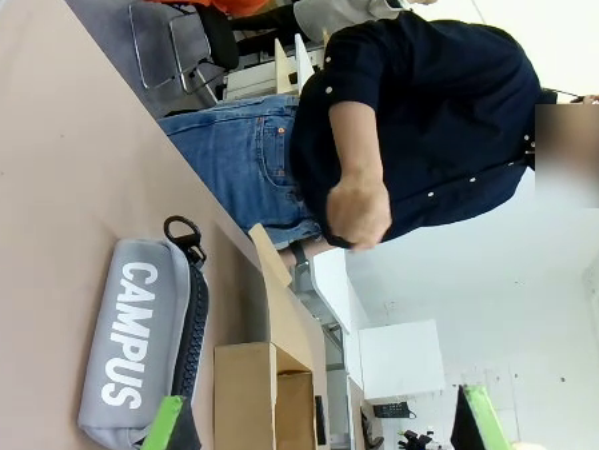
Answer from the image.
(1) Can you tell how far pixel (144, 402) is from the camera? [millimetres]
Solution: 395
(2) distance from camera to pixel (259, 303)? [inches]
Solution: 34.9
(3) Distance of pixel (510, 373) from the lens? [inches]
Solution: 128.6
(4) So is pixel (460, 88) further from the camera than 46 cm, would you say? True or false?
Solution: true
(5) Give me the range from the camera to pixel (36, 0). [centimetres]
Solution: 39.6
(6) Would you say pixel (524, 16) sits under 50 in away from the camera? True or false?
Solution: false
